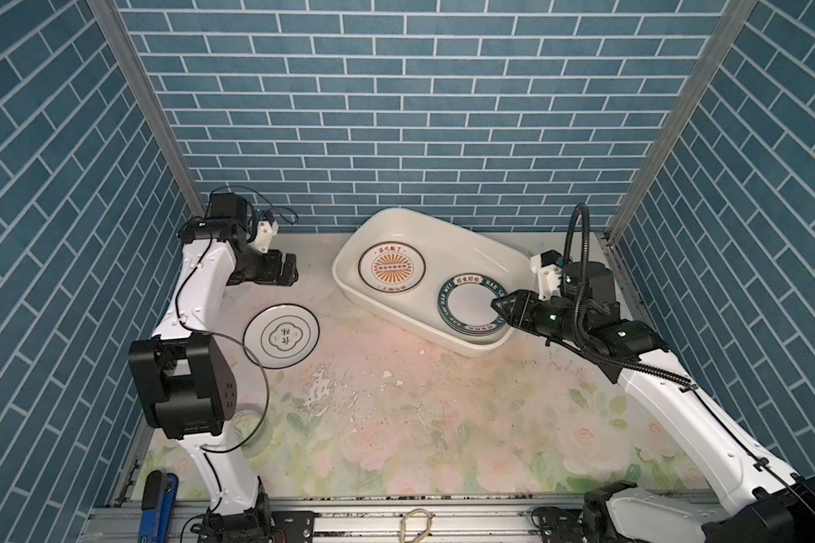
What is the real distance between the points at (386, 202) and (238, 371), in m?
0.581
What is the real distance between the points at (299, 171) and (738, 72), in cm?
97.3
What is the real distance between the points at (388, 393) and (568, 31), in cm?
83.7
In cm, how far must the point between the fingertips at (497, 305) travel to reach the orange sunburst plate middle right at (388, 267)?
40.9
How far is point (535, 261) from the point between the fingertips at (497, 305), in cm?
11.1
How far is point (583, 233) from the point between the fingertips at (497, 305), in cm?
25.9
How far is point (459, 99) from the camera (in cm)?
95.1
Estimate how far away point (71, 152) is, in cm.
73.2
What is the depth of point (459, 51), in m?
0.873
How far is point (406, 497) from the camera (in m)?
0.817
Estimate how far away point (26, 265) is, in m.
0.639
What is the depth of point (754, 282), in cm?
78.1
